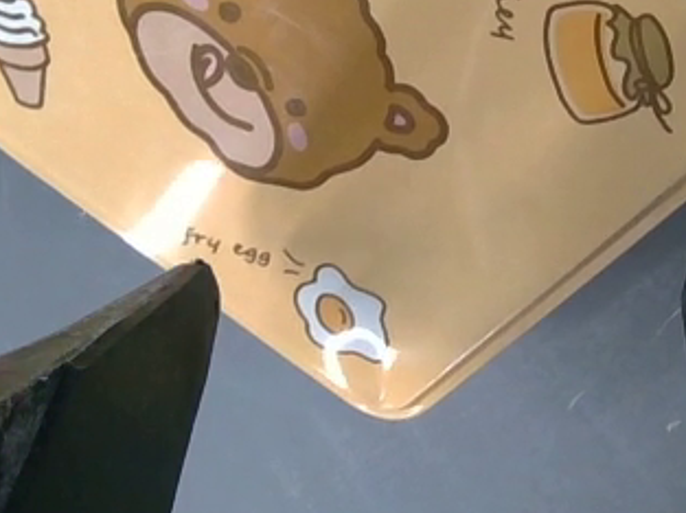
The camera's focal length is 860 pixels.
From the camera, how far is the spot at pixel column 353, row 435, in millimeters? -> 261 mm
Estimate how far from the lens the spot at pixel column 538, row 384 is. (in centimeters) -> 21.4 cm
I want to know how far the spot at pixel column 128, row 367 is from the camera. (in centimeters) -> 11.6 cm
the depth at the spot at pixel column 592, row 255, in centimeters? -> 14.0 cm
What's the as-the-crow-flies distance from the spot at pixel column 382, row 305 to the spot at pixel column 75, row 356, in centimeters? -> 7.0 cm
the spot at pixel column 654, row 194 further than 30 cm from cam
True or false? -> false
